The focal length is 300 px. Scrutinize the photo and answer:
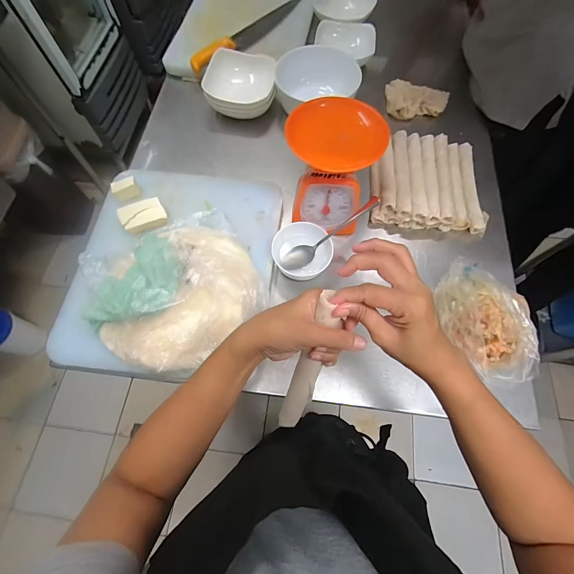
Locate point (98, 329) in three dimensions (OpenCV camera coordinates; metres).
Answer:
(-0.302, 0.067, 0.472)

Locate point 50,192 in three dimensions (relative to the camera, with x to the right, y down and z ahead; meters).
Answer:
(-1.136, -0.453, 1.434)

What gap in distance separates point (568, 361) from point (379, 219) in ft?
4.342

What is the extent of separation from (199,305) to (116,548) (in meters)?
0.313

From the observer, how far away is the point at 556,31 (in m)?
0.548

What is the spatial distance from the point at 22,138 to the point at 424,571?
163.3cm

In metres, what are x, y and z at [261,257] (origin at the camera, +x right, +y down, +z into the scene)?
(-0.047, -0.053, 0.542)

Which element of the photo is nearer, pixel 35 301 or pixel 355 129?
pixel 355 129

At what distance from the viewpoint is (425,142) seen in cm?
63.1

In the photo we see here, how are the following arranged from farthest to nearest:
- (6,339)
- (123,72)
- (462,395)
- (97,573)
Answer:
(123,72)
(6,339)
(462,395)
(97,573)

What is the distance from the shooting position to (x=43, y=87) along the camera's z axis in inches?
44.95

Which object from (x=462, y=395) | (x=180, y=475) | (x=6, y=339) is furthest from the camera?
(x=6, y=339)

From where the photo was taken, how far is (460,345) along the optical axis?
0.470 metres

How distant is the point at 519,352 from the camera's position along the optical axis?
1.482 feet

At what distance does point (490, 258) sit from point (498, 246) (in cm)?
2.8

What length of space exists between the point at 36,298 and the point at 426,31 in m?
2.068

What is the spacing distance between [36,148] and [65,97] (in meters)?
0.241

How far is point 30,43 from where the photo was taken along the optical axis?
3.425 feet

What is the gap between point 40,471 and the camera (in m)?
1.255

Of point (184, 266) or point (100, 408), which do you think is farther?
point (100, 408)

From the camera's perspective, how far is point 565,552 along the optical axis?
24.0cm

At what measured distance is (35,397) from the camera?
1.322 m
